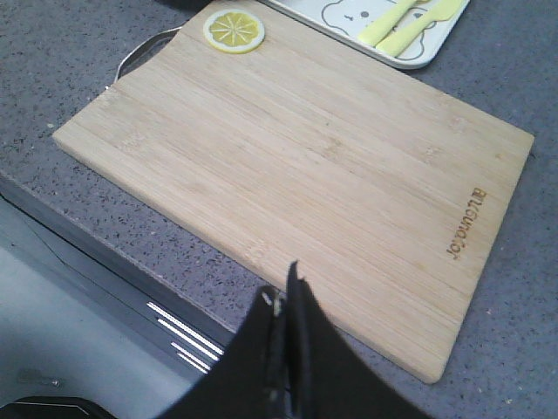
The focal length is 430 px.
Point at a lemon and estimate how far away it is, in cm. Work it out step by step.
Position in the image: (233, 30)
Endpoints: (203, 30), (263, 30)
Size in the image = 263 - 203 = 60 px
Physical size ~ 5.7 cm
Distance from the camera = focal length * physical size / size in the image = 430 * 5.7 / 60 = 40.9 cm
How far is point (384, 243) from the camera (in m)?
0.315
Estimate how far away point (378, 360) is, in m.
0.288
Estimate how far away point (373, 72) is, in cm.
40.3
